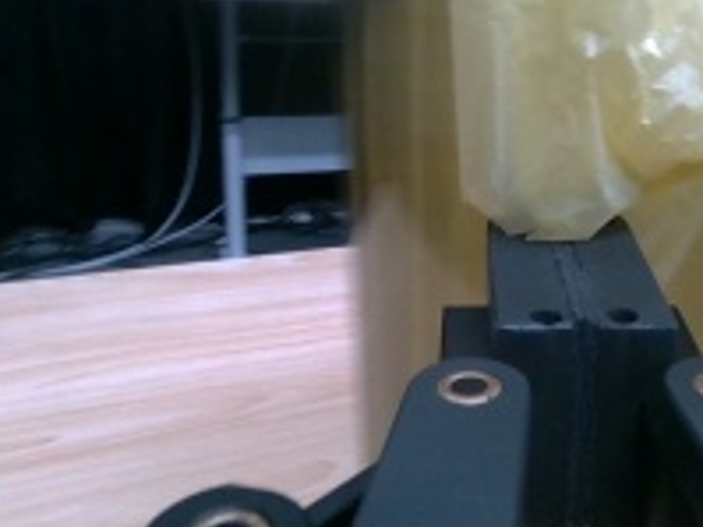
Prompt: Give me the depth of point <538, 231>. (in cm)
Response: 10.4

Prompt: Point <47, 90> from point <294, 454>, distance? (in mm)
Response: 1815

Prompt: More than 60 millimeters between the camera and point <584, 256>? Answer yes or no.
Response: yes

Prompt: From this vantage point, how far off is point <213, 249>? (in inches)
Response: 80.0

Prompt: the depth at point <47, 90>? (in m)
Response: 1.968

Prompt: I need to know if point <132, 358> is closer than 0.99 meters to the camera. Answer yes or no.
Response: yes

